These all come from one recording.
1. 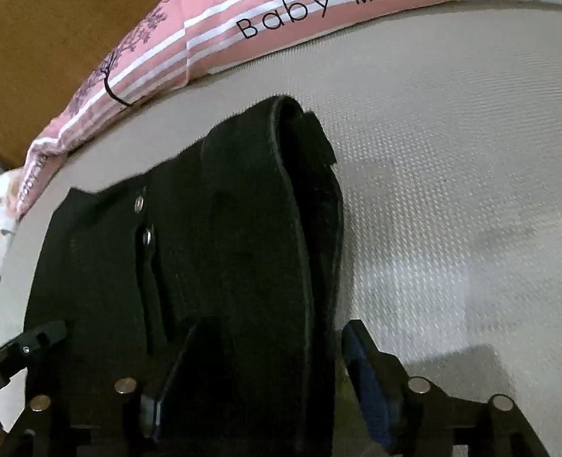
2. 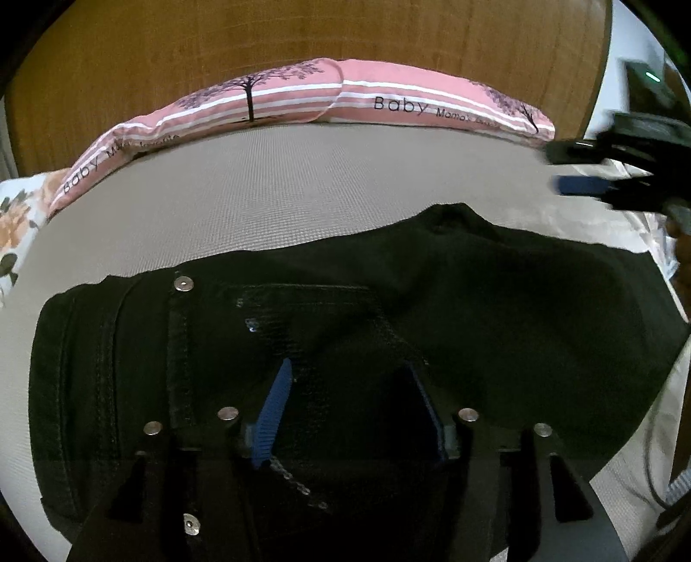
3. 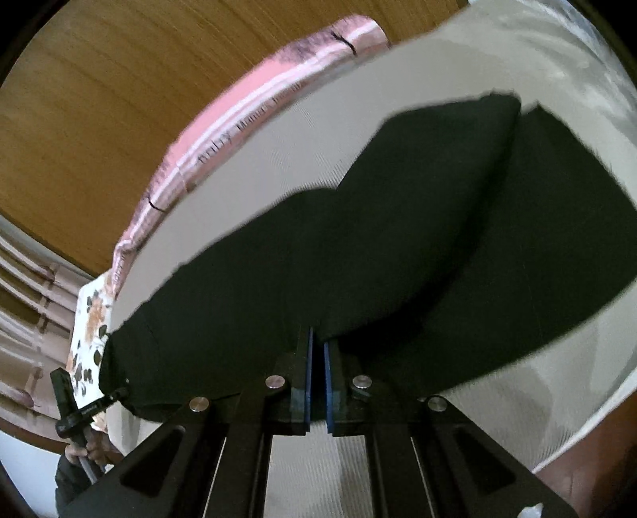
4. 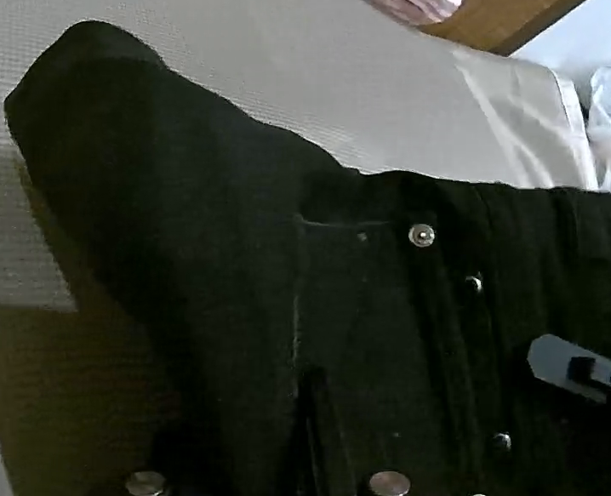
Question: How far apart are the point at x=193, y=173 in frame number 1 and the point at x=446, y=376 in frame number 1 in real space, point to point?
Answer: The distance is about 140 millimetres.

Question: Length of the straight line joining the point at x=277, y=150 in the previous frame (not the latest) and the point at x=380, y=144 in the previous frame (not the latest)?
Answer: Straight line: 220 millimetres.

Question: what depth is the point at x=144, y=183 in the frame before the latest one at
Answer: Estimated at 646 millimetres.

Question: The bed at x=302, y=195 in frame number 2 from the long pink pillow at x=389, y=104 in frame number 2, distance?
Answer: roughly 261 millimetres

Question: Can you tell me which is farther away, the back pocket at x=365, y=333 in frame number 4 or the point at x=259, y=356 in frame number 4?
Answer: The back pocket at x=365, y=333 in frame number 4, it's more distant.

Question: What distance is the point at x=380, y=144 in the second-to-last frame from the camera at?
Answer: Looks like 191 millimetres.

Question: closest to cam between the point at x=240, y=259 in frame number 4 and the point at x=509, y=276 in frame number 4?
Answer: the point at x=240, y=259 in frame number 4

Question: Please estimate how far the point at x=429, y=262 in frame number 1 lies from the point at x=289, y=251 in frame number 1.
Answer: Somewhere around 73 millimetres.

